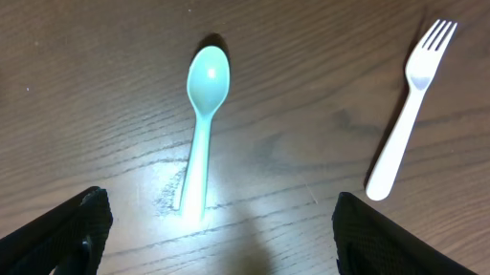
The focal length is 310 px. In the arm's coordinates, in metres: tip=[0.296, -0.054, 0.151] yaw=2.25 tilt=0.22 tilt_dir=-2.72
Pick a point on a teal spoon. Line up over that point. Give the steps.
Teal spoon: pixel (208, 80)
Going straight down, the gripper lands at: (207, 104)
Error right in the picture ~ 0.001 m
Error up in the picture ~ 0.019 m
Picture right, in the arm's axes = (cos(yaw), sin(yaw)) = (cos(2.25), sin(2.25)) = (-0.628, 0.778)
Picture up, in the arm's axes = (-sin(yaw), cos(yaw)) = (-0.778, -0.628)
Move = error right * picture right + error up * picture up = 0.001 * (-0.628, 0.778) + 0.019 * (-0.778, -0.628) = (-0.015, -0.011) m
New position = tip + move = (0.296, -0.054) + (-0.015, -0.011) = (0.281, -0.065) m
Distance to move = sqrt((-0.015)**2 + (-0.011)**2) = 0.019 m
Already lined up (within 0.02 m)? 0.019 < 0.02, so yes
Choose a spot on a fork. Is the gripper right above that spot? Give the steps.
Fork: pixel (425, 58)
Going straight down, the gripper lands at: (207, 104)
Error right in the picture ~ 0.173 m
Error up in the picture ~ 0.036 m
Picture right, in the arm's axes = (cos(yaw), sin(yaw)) = (cos(2.25), sin(2.25)) = (-0.628, 0.778)
Picture up, in the arm's axes = (-sin(yaw), cos(yaw)) = (-0.778, -0.628)
Move = error right * picture right + error up * picture up = 0.173 * (-0.628, 0.778) + 0.036 * (-0.778, -0.628) = (-0.137, 0.112) m
New position = tip + move = (0.296, -0.054) + (-0.137, 0.112) = (0.159, 0.058) m
Distance to move = sqrt((-0.137)**2 + 0.112**2) = 0.177 m
Lined up (within 0.02 m)? 0.177 >= 0.02, so no
